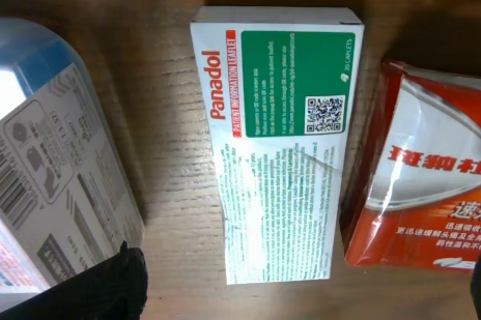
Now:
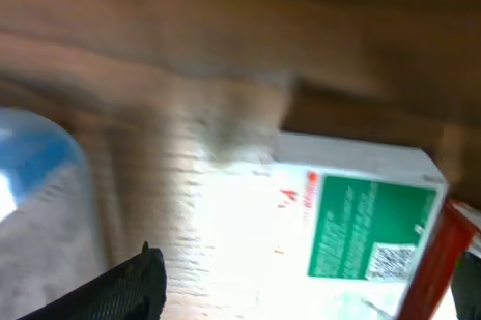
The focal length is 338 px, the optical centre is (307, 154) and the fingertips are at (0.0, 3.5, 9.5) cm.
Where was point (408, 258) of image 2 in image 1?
[339, 107]
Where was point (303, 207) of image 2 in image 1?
[228, 67]
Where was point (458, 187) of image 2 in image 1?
[393, 46]
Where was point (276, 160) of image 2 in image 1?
[193, 22]
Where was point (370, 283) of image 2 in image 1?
[308, 137]
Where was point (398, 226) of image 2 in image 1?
[324, 76]
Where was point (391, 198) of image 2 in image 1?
[311, 47]
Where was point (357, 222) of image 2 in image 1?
[283, 76]
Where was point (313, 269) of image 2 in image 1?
[253, 130]
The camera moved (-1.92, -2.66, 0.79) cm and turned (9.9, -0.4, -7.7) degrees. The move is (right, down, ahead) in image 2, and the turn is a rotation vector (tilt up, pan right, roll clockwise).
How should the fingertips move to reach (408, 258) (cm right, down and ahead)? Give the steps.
Same point in image 1: (339, 107)
Lens distortion: small
Corrected for the turn = (339, 107) rotated by (-9.9, 0.4, 7.7) degrees = (343, 170)
Parallax in y = 170 - 258 = -88 px
Pixels from centre = 170 - 154 = 16 px
Depth = (focal length × move down - pixels from centre × move ahead) / parallax = (338 × (-2.66) - 16 × 0.79) / (-88) = (-899.08 - 12.64) / (-88) = -911.72 / (-88) = 10.4 cm
Right of the camera = (x - centre x) × depth / focal length = (408 - 307) × 10.4 / 338 = 3.1 cm
Down from the camera = (y - centre y) × depth / focal length = (258 - 154) × 10.4 / 338 = 3.2 cm
Offset = (right, down, depth) - fingertips = (3.1, 3.2, 10.4) - (0.0, 3.5, 9.5) = (3.1, -0.3, 0.9) cm
If I closed now, would that point be between the fingertips? maybe
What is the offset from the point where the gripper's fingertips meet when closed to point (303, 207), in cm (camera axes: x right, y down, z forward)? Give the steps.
Same point in image 1: (228, 67)
Lens distortion: small
Corrected for the turn = (228, 67) rotated by (-9.9, 0.4, 7.7) degrees = (241, 118)
Parallax in y = 118 - 207 = -89 px
Pixels from centre = 118 - 154 = -36 px
Depth = (focal length × move down - pixels from centre × move ahead) / parallax = (338 × (-2.66) - (-36) × 0.79) / (-89) = (-899.08 - (-28.44)) / (-89) = -870.64 / (-89) = 9.8 cm
Right of the camera = (x - centre x) × depth / focal length = (303 - 307) × 9.8 / 338 = -0.1 cm
Down from the camera = (y - centre y) × depth / focal length = (207 - 154) × 9.8 / 338 = 1.5 cm
Offset = (right, down, depth) - fingertips = (-0.1, 1.5, 9.8) - (0.0, 3.5, 9.5) = (-0.1, -2.0, 0.3) cm
If I closed now, would that point be between the fingertips? maybe
